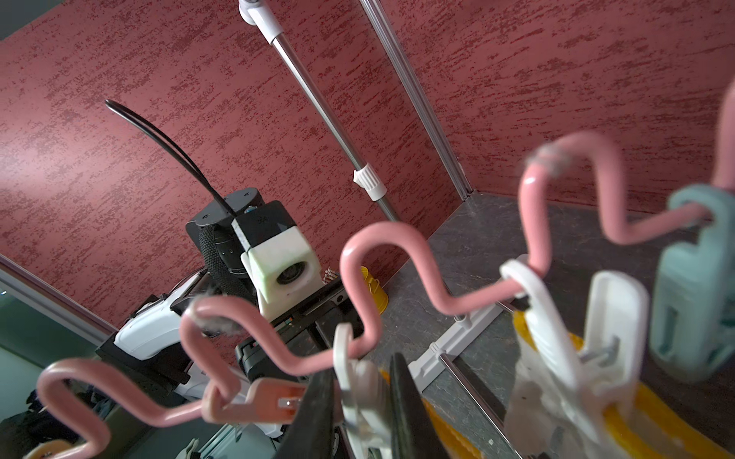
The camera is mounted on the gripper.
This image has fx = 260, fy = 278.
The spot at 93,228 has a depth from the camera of 58.7 centimeters.
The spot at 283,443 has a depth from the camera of 6.0 centimeters.
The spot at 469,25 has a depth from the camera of 54.9 centimeters.
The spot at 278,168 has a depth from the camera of 71.4 centimeters.
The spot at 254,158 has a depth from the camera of 68.6 centimeters.
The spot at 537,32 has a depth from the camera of 46.2 centimeters.
